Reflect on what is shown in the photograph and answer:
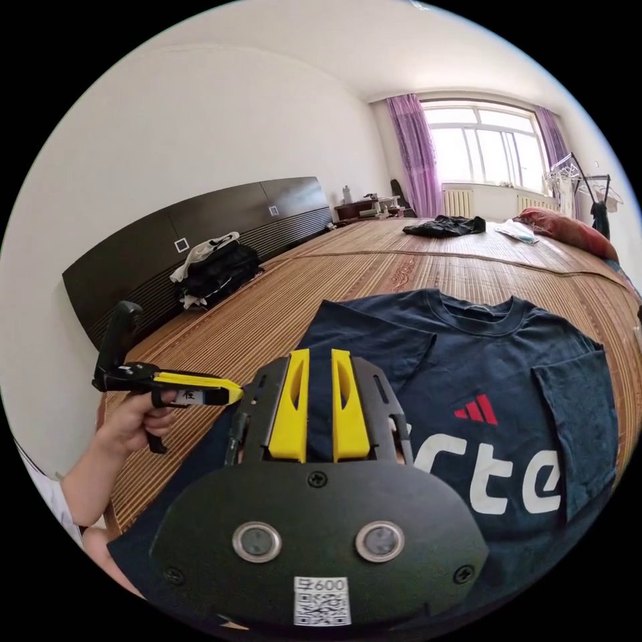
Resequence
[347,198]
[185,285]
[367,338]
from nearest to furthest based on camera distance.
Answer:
[367,338] < [185,285] < [347,198]

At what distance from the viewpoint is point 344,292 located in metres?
0.497

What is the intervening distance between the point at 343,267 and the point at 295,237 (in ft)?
3.730

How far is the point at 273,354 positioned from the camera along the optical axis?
374 mm

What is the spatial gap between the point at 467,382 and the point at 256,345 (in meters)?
0.403

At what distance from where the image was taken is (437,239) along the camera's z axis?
0.696m

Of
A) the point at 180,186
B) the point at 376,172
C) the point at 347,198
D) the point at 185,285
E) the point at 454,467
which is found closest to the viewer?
the point at 454,467

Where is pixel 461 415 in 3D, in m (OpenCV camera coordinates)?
(0.173, 0.105, 0.174)

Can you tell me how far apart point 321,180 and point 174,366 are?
229.1 cm

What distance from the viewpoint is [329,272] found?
25.22 inches

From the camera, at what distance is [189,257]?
0.653 meters

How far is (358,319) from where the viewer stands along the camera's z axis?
37.2cm

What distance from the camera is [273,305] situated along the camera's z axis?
1.817ft

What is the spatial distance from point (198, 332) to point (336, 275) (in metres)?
0.496

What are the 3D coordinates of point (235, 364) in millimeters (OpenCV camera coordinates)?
(-176, 76, 378)

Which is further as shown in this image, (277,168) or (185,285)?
(277,168)

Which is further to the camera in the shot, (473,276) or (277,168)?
(277,168)

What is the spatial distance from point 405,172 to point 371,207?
7.241 feet

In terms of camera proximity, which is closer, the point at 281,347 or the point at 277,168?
the point at 281,347

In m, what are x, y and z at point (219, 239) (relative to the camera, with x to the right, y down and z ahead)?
(-0.427, -0.385, 0.697)

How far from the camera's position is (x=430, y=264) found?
49.1 cm

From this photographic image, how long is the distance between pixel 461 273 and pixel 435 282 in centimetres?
9.7

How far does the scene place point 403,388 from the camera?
0.757 ft
